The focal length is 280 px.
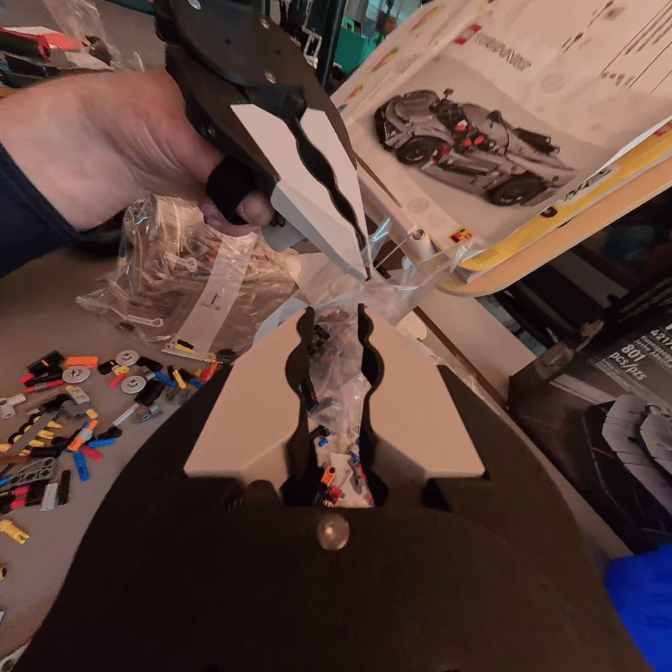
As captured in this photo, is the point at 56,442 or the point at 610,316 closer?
the point at 56,442

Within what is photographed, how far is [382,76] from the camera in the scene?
1.281 ft

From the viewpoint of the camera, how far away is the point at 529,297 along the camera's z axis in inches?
44.99

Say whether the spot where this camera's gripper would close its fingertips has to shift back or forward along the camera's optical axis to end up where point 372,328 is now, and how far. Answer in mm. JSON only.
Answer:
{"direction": "back", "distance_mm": 39}

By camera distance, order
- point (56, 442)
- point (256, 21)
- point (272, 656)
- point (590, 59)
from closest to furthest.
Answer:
1. point (272, 656)
2. point (256, 21)
3. point (56, 442)
4. point (590, 59)

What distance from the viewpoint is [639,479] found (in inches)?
11.80

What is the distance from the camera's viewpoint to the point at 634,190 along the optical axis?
0.703 ft

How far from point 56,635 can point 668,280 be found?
0.443 meters

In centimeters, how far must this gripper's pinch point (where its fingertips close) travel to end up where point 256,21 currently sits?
16.3

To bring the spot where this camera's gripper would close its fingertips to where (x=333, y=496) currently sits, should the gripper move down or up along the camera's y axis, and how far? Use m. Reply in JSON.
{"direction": "down", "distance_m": 0.151}

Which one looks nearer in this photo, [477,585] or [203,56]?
[477,585]

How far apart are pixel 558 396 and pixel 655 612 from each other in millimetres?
191

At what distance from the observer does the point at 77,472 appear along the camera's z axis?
0.717 ft

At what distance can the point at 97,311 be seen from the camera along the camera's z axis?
0.982ft

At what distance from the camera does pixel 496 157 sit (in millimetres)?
258

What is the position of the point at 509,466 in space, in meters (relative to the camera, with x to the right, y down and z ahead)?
(0.040, 0.030, 0.064)

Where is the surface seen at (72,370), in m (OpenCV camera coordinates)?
(-0.241, 0.032, 0.258)

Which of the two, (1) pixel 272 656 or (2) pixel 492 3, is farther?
(2) pixel 492 3

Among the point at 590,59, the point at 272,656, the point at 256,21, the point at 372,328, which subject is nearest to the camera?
the point at 272,656

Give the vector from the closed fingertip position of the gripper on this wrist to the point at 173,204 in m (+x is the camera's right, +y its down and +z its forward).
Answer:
(-0.211, -0.155, 0.211)

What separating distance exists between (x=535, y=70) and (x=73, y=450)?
51.9 cm

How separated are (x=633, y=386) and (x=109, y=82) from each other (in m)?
0.494

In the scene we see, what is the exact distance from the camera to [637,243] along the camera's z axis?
873 millimetres

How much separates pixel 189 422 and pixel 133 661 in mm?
44

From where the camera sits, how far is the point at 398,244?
11.47 inches

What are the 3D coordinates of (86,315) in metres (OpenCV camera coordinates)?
(-0.266, -0.021, 0.301)

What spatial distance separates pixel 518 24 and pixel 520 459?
1.582ft
